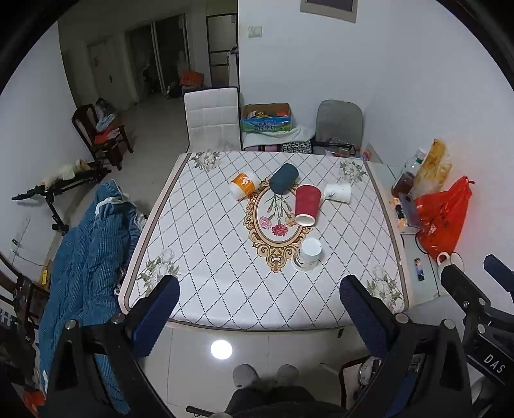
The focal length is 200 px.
If the box drawn around the orange cup at column 243, row 186 is expanded until it covers the small white cup at column 337, row 192 too, which vertical edge of the box stays where it was, the right or left one?
left

If the picture loses rows of pixels from its top, does the white printed cup at column 308, row 254 outlast the dark teal cup at column 283, row 178?
yes

If an object at the centre and the small white cup at column 337, row 192 were listed from right to left, would the small white cup at column 337, row 192 be listed before or after the centre object?
before

